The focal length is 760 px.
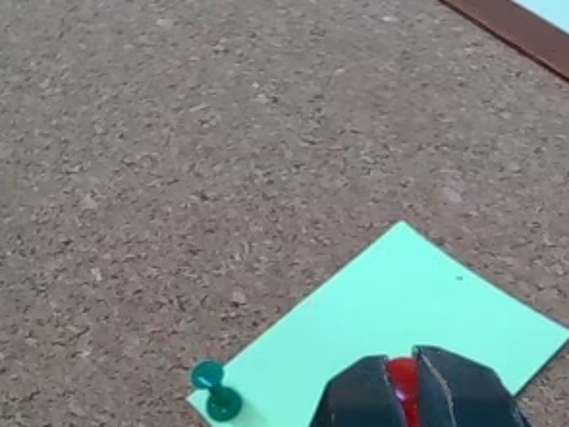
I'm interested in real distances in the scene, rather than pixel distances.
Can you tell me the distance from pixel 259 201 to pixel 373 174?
0.032 metres

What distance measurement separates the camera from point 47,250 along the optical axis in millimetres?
192

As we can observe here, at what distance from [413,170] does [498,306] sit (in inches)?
1.95

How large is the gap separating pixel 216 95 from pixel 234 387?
10.2 cm

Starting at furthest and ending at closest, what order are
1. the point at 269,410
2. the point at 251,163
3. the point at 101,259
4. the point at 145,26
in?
the point at 145,26 > the point at 251,163 > the point at 101,259 > the point at 269,410

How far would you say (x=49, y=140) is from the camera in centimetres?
22.2

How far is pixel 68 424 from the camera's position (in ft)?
0.517

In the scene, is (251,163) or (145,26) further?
(145,26)

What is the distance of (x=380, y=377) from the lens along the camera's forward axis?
0.087 m

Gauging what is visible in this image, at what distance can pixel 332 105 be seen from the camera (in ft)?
0.752

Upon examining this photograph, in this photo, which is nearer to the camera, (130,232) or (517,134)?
(130,232)

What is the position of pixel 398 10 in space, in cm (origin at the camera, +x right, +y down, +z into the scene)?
(3.9, -6.8, 26.5)

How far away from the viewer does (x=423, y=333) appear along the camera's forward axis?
0.170 meters

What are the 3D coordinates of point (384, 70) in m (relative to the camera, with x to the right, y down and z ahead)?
(0.031, -0.044, 0.241)

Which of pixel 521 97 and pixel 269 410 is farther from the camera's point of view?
pixel 521 97

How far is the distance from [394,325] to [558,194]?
0.064m

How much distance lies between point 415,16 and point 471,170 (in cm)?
7.7

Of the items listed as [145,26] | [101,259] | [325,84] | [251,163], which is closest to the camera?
[101,259]

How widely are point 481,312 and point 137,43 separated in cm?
14.5

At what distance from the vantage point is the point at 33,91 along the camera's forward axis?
238mm

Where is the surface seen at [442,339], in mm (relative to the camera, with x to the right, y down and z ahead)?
(36, 29, 169)

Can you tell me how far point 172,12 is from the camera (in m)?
0.267

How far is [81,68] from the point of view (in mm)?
246
